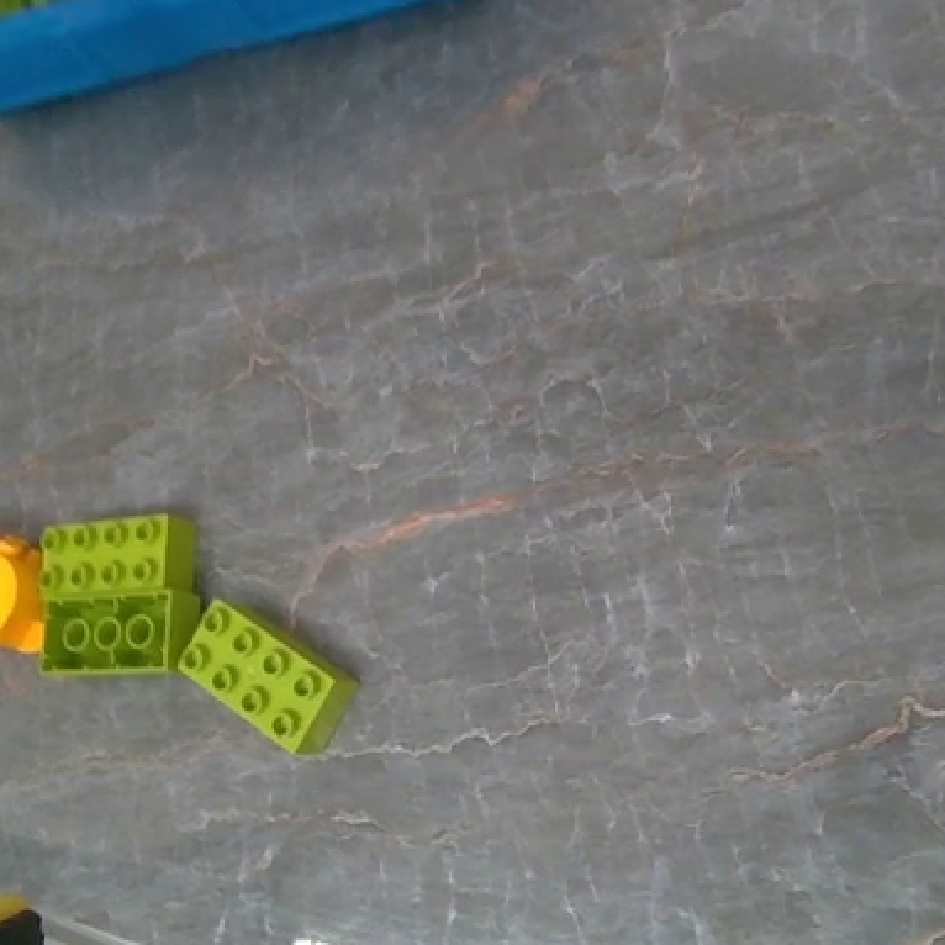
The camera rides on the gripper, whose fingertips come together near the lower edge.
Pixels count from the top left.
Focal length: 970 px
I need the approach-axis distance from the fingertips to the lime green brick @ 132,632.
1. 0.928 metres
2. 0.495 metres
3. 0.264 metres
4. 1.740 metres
3.
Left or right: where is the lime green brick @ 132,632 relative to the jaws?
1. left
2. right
1.
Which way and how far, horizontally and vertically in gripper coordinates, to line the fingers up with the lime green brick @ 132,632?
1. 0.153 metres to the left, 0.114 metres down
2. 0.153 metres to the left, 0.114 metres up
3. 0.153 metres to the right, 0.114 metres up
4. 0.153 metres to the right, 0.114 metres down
1.
